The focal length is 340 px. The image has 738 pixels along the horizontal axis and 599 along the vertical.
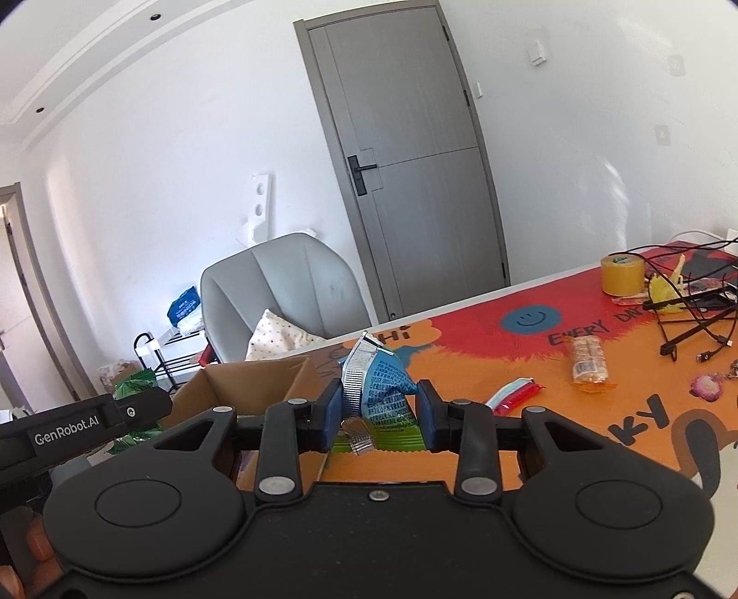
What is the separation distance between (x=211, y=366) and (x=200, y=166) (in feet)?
5.886

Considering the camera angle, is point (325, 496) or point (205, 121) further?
point (205, 121)

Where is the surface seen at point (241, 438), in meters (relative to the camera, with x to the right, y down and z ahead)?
(-0.039, 0.038, 0.087)

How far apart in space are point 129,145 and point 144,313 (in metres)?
1.137

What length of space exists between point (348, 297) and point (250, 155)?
124.4 centimetres

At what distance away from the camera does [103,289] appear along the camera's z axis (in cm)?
188.1

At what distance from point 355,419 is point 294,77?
1.988 m

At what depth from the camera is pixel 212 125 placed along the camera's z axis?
1.617 metres

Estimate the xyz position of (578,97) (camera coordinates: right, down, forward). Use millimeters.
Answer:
(634, -655, 816)

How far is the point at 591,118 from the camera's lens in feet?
2.638

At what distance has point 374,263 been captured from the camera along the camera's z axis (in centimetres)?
195.6

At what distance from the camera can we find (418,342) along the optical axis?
509mm

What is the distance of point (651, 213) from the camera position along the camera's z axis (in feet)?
2.293

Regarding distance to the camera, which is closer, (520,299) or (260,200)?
(520,299)

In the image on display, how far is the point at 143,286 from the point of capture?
190.4 cm

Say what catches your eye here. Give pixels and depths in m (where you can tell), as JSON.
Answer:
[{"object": "pink keyring", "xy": [706, 385]}, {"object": "yellow tape roll", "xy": [621, 275], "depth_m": 0.434}]

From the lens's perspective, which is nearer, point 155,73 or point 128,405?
point 128,405

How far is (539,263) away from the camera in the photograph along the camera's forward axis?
155.5 cm
